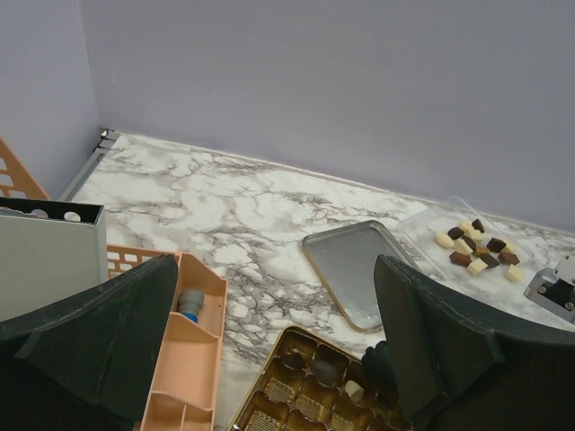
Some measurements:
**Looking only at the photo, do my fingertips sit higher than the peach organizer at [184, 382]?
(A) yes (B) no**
(A) yes

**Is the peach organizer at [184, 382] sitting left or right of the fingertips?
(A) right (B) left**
(B) left

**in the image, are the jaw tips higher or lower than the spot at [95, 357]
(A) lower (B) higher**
(B) higher

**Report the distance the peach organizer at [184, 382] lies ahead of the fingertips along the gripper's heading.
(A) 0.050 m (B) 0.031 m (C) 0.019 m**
(B) 0.031 m

